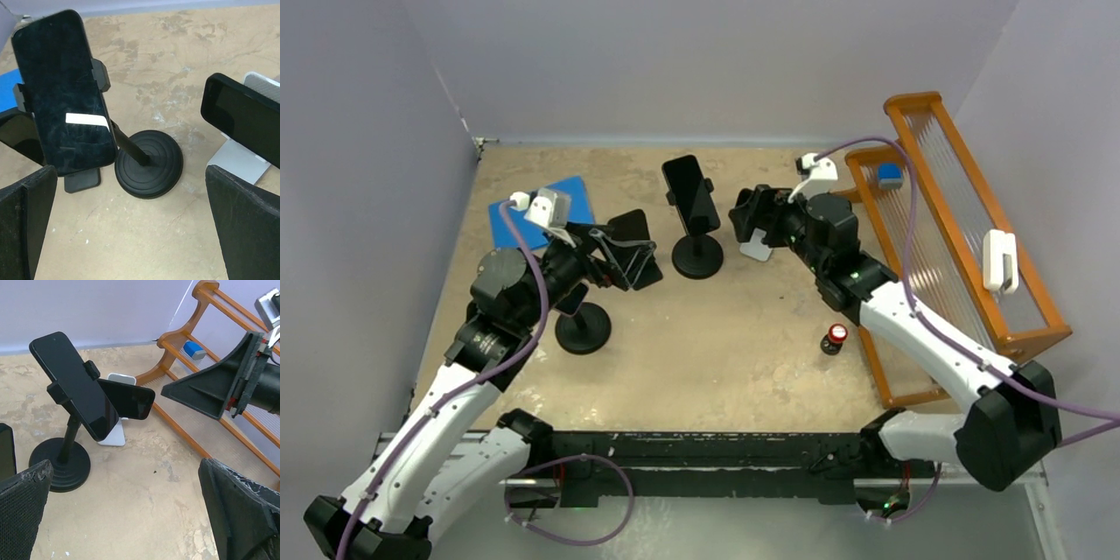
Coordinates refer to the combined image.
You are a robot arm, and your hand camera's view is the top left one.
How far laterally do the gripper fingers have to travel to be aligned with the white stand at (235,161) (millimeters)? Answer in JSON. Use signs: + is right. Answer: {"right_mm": 144}
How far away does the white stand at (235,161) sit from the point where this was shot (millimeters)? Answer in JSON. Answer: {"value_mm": 355}
